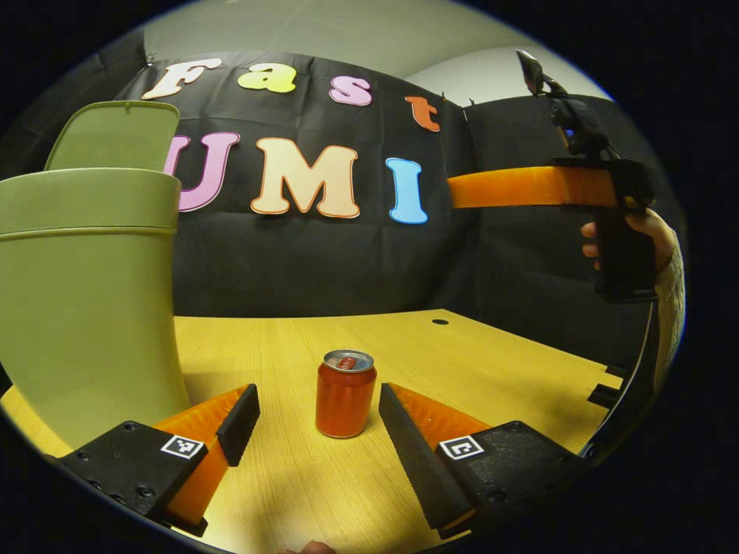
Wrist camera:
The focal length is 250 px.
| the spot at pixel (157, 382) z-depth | 4.3 inches |
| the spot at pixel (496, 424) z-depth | 9.1 inches |
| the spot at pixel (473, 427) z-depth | 3.3 inches |
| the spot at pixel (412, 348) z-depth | 20.2 inches |
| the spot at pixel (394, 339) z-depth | 22.2 inches |
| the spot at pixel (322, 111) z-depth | 26.0 inches |
